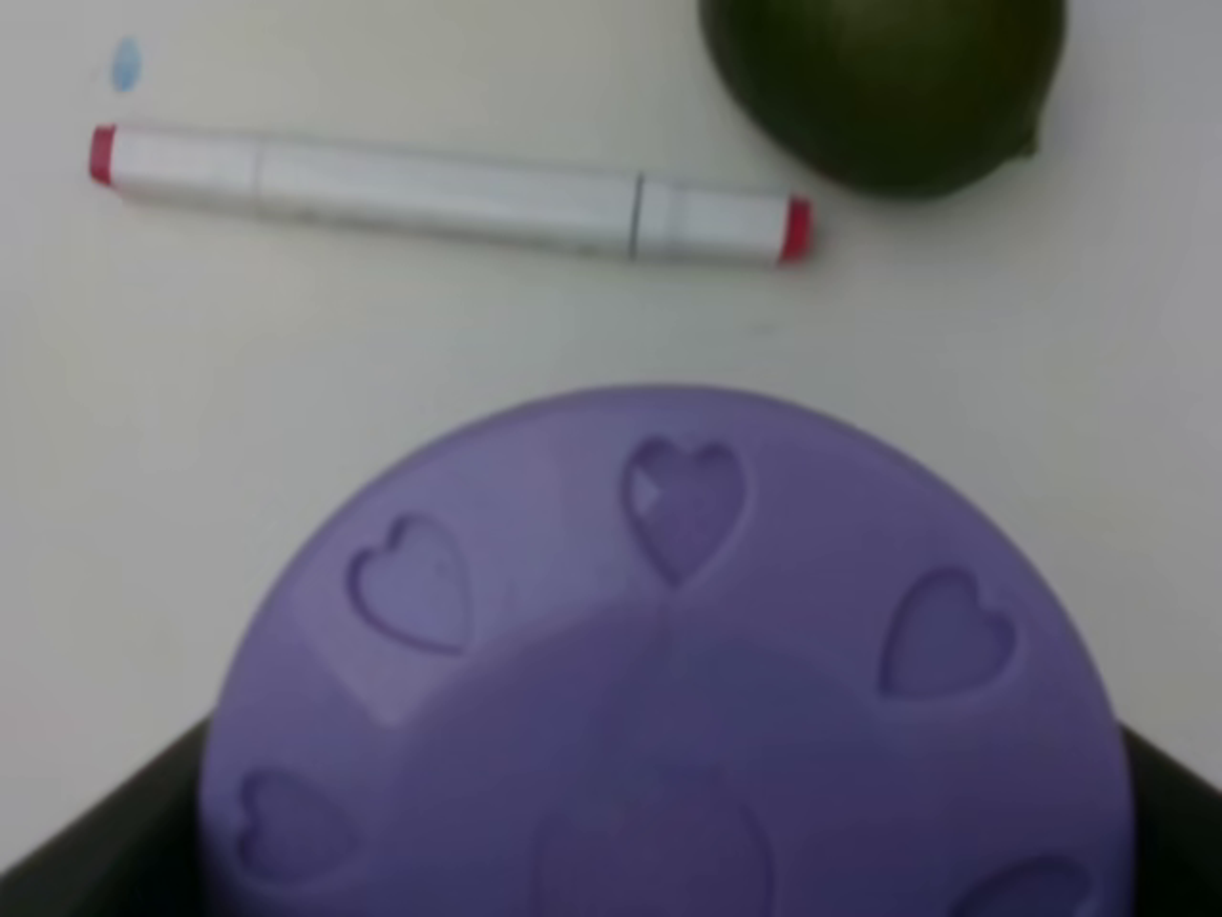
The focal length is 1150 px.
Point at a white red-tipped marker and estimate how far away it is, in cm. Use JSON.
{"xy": [442, 191], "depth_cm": 24.3}
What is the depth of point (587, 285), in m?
0.257
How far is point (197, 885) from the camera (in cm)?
9.9
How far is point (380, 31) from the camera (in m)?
0.258
